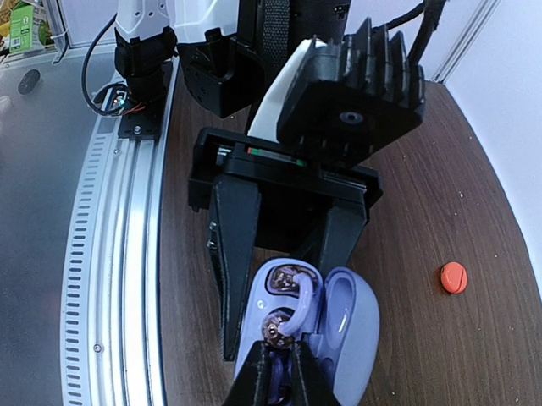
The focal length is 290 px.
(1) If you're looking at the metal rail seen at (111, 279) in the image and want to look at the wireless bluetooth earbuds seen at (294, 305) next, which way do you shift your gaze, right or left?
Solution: right
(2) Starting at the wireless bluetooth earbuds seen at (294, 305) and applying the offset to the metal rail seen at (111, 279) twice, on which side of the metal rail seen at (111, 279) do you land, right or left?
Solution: left
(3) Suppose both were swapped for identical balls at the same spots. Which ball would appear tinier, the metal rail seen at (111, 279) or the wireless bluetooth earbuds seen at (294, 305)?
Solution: the metal rail
